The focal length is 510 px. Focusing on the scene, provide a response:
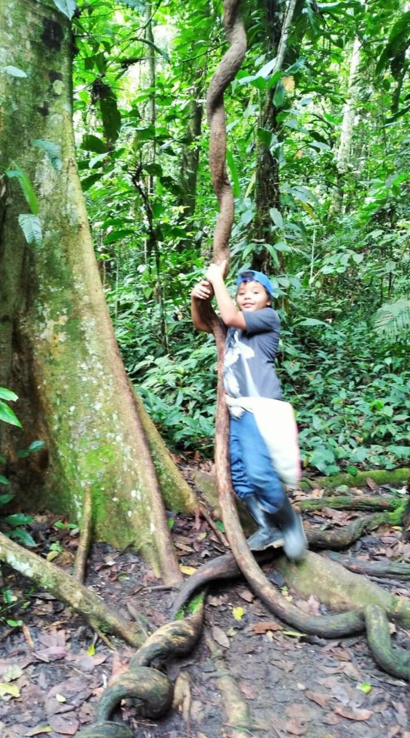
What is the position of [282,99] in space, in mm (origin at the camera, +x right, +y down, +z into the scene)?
(679, -2368, 4457)

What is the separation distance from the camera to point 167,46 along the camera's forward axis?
11.3m

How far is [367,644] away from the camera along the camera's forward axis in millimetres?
2748

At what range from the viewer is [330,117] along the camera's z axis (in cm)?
585

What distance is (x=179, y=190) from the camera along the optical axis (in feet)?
18.8

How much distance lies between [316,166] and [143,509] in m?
6.38

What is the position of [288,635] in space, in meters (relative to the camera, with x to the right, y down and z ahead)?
(0.46, 1.48, 2.81)

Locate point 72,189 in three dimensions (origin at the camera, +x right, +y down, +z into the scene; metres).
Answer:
(-0.84, -1.14, 3.22)

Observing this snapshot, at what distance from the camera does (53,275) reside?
3148mm

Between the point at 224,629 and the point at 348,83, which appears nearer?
the point at 224,629

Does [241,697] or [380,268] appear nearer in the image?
[241,697]

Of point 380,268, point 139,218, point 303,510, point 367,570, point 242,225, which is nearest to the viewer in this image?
point 367,570

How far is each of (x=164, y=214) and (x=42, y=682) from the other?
20.4 feet

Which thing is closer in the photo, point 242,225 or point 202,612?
point 202,612

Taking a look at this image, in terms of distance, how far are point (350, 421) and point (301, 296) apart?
9.35 feet

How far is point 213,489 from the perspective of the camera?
382cm

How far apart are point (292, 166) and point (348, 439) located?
284 centimetres

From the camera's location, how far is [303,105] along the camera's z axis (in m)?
5.10

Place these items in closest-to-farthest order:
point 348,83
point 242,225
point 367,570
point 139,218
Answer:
point 367,570 → point 242,225 → point 139,218 → point 348,83

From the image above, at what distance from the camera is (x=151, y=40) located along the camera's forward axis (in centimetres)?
768

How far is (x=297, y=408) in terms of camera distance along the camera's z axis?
5.72 m

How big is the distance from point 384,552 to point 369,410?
7.13 feet

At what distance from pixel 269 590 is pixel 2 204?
2670 mm
